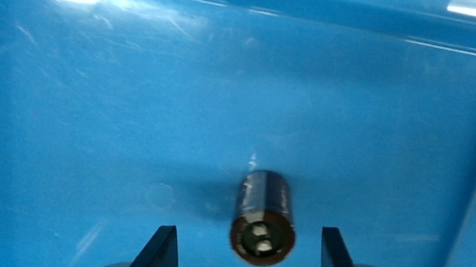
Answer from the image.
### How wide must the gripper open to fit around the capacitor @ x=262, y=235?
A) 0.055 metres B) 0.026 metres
B) 0.026 metres

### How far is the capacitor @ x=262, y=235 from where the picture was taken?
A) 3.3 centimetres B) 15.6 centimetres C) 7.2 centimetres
B) 15.6 centimetres

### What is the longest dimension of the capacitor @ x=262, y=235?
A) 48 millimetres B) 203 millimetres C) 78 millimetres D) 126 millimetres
A) 48 millimetres

